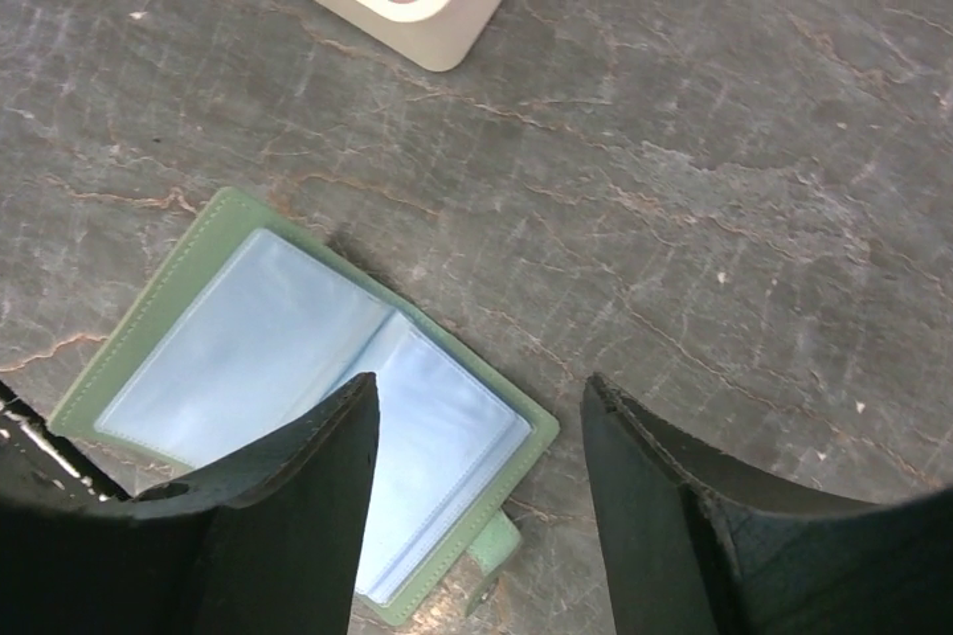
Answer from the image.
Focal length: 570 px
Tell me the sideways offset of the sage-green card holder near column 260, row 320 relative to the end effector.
8.0 cm to the left.
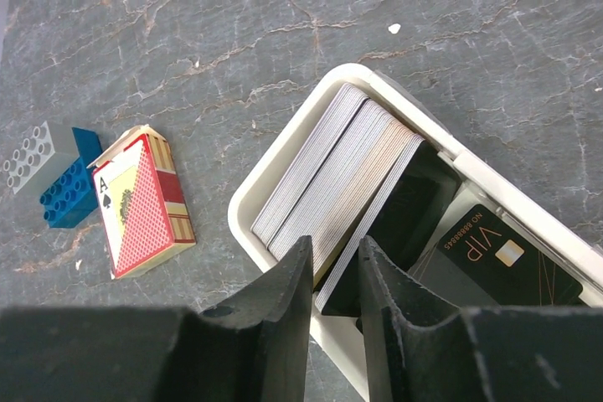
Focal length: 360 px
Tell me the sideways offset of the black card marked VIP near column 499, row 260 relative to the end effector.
7.6 cm to the right.
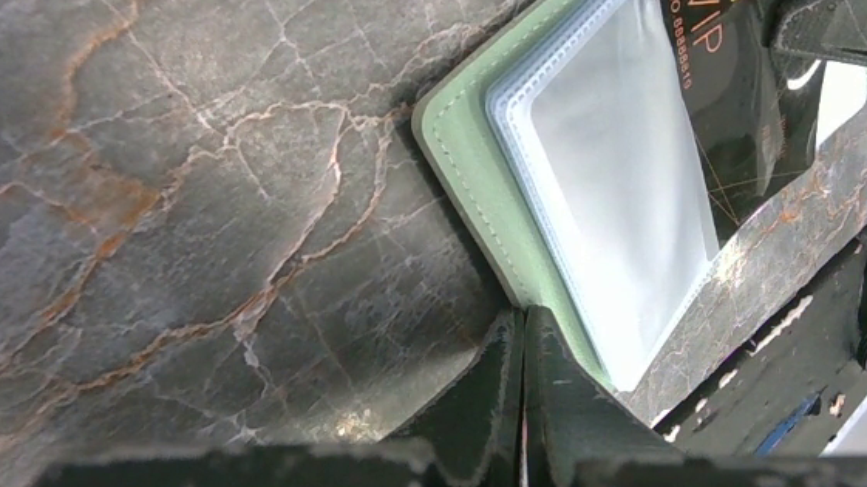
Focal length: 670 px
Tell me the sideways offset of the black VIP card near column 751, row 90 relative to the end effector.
6.0 cm to the right.
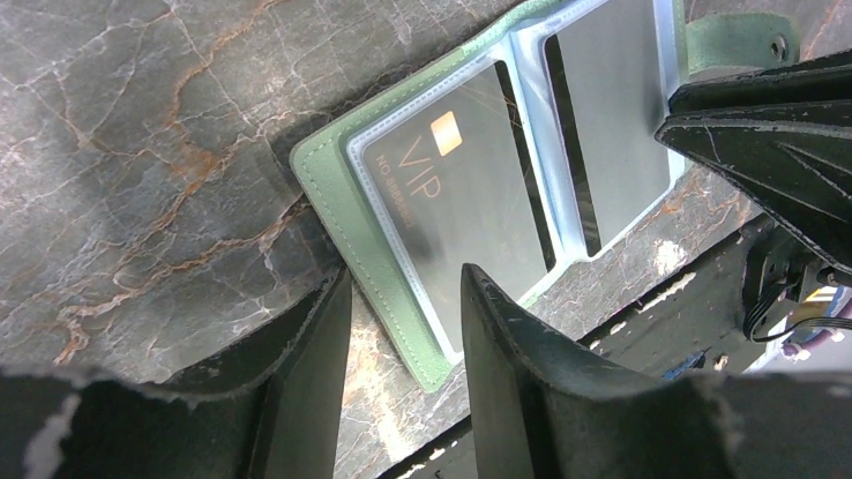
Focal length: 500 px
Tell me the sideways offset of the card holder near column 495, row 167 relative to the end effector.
2.9 cm to the right.
